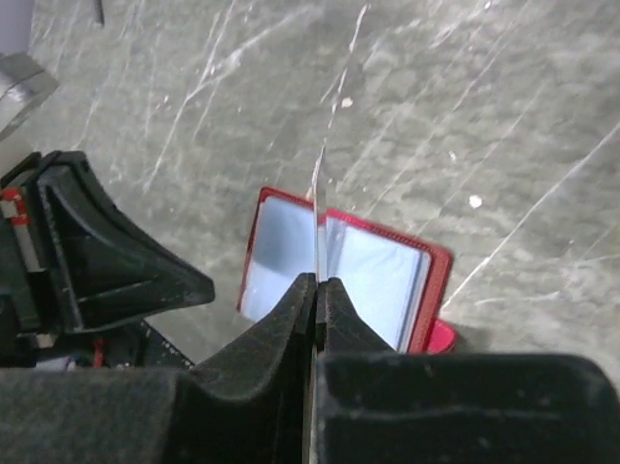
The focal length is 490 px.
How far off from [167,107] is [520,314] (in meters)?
0.352

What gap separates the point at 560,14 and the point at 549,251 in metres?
0.123

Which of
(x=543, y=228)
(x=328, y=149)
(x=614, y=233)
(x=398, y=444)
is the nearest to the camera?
(x=398, y=444)

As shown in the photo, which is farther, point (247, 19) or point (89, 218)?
point (247, 19)

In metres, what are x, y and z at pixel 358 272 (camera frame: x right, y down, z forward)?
(0.032, 0.026, 0.315)

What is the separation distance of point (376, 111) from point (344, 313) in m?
0.231

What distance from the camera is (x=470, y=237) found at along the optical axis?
278 millimetres

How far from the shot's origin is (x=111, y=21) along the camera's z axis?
0.513m

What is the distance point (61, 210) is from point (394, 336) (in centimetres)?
20.3

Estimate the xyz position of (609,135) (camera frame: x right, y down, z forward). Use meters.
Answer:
(0.147, -0.047, 0.230)

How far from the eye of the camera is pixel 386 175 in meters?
0.312

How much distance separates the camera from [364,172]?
322 millimetres

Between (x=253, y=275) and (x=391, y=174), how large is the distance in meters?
0.134

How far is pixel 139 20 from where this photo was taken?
481 mm

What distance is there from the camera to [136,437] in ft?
0.104

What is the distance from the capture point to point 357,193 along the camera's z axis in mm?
326

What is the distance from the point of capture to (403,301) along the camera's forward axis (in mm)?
294

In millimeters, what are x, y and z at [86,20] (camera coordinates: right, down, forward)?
(-244, -231, 544)

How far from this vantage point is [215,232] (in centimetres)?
42.0

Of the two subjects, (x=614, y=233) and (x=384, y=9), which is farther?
(x=384, y=9)

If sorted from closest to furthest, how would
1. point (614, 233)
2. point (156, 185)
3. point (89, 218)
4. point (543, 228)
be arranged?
point (614, 233) → point (543, 228) → point (89, 218) → point (156, 185)

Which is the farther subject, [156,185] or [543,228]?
[156,185]

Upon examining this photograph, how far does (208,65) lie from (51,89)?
178mm
